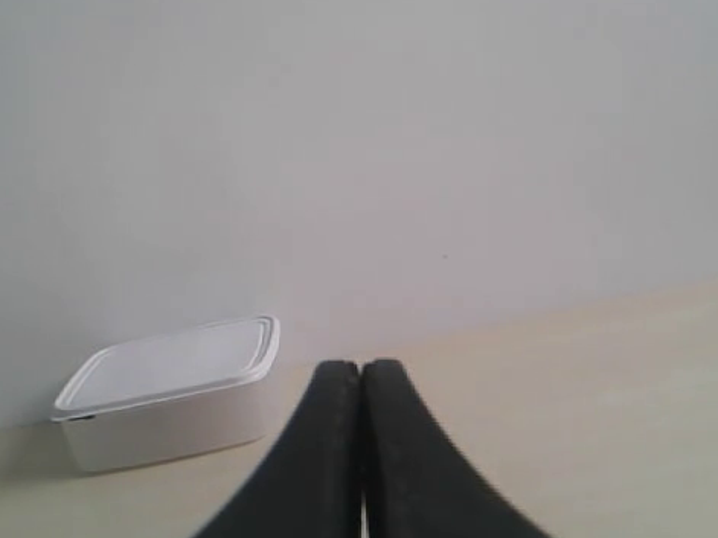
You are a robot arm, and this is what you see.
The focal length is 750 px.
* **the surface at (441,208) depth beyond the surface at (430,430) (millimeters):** 616
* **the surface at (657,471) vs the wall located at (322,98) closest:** surface at (657,471)
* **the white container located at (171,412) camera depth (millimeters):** 636
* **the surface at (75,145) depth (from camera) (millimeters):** 673
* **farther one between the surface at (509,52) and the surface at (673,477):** surface at (509,52)
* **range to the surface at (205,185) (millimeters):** 693
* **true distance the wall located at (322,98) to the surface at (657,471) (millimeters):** 396
